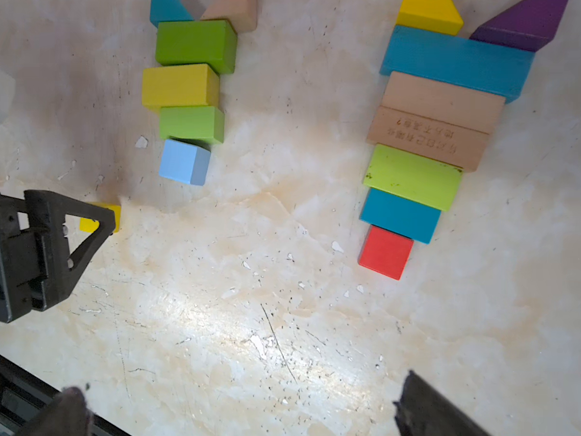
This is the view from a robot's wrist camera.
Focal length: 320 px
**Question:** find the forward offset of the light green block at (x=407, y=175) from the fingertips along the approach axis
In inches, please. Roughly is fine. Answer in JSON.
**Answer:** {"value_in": 6}

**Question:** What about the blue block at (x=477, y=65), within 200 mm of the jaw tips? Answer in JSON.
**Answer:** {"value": false}

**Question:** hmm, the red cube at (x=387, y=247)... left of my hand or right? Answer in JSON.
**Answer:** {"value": "right"}

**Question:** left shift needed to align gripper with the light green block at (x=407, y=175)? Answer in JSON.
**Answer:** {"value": false}

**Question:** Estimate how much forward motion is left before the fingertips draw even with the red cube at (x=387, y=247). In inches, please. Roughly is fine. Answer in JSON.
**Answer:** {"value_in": 6}

